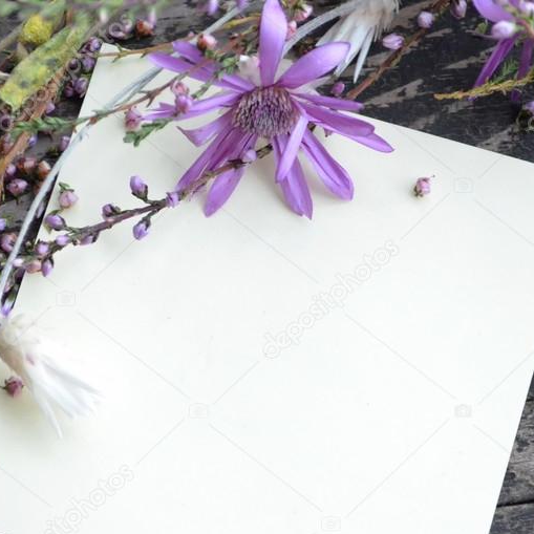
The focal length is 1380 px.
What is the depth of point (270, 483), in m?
0.252
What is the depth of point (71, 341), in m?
0.255
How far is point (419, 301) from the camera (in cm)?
25.8
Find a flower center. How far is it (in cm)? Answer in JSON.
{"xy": [265, 112], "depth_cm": 24.8}
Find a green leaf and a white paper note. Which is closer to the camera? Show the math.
Green leaf: at (45, 62), depth ≈ 23.2 cm
White paper note: at (286, 381), depth ≈ 25.5 cm
Comparison: 23.2 < 25.5
Closer to the camera: green leaf
